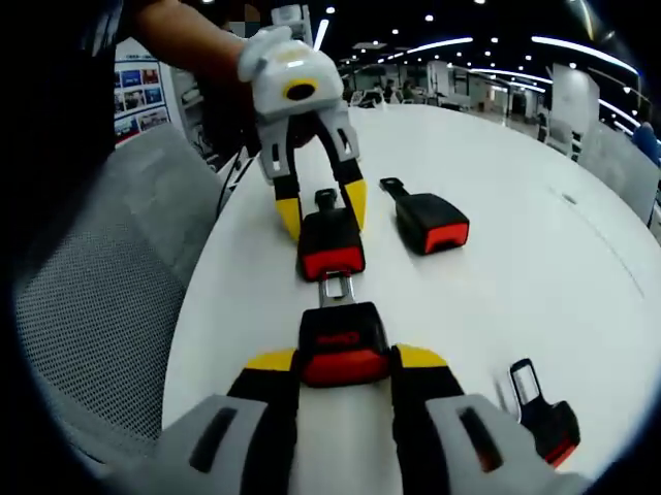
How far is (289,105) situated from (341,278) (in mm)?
153

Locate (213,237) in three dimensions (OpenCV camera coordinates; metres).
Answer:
(-0.159, -0.019, 0.247)

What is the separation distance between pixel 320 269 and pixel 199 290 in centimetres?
12.5

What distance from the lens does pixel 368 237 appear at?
8.05 inches

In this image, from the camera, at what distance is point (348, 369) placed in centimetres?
10.1

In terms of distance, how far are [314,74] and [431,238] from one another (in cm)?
16.0

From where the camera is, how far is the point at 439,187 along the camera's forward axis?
0.27 meters

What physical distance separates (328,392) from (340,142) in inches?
8.01

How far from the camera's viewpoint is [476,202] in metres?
0.23

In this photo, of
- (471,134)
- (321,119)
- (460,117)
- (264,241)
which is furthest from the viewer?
(460,117)

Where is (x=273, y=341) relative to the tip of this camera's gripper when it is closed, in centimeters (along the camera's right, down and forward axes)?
(-4.8, 0.0, 1.1)

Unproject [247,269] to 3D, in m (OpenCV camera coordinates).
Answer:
(-0.085, 0.016, 0.194)

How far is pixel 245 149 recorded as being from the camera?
84.2 cm

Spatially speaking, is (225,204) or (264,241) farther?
(225,204)

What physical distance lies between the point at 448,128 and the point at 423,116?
310 millimetres

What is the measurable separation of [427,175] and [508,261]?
7.44 inches

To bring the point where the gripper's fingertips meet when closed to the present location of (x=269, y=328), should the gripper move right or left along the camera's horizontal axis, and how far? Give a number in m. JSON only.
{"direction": "left", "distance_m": 0.053}

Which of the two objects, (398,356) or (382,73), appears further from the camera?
(382,73)

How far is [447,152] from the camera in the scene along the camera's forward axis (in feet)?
1.25

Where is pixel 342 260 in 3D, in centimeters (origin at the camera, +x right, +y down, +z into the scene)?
(0.4, 0.6, 16.3)

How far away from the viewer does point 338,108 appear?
18.1cm

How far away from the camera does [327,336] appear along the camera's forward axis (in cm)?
11.2

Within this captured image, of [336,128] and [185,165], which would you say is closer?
[336,128]

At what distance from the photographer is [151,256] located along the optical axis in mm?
179

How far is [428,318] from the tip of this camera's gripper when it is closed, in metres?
0.06

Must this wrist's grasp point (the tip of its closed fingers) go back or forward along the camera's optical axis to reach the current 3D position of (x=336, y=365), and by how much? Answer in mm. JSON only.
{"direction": "back", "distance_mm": 25}

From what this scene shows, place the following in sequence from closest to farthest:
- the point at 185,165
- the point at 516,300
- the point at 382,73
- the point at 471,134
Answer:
the point at 516,300 < the point at 185,165 < the point at 471,134 < the point at 382,73
